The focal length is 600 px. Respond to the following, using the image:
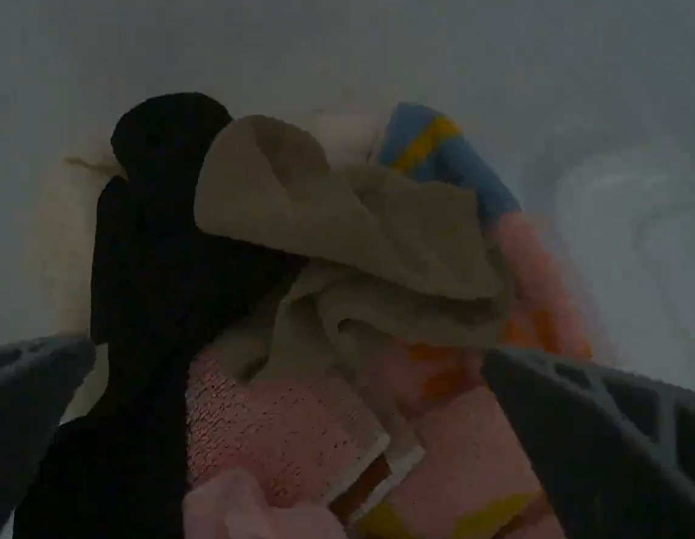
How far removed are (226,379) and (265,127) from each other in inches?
5.08

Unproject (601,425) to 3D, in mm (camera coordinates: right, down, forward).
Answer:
(34, 21, 82)

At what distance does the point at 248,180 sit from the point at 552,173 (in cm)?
22.4

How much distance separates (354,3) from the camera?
0.472 m

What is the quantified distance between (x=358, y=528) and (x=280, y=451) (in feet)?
0.160

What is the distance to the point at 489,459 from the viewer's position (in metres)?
0.263

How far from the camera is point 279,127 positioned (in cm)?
30.5

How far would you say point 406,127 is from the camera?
33.5 cm

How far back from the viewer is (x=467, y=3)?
474mm

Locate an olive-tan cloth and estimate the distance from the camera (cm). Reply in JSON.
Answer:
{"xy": [353, 247], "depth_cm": 24.8}

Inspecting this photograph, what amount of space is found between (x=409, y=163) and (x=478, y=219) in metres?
0.057

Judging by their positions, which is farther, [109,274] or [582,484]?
[109,274]

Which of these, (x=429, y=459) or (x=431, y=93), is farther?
(x=431, y=93)

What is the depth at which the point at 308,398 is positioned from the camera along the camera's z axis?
0.265 meters

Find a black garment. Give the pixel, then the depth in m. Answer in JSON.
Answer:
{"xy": [145, 336], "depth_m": 0.253}

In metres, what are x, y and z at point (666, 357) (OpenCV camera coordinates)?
(0.183, 0.053, 0.345)

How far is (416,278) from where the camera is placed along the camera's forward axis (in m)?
0.251

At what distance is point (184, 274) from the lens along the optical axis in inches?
9.88
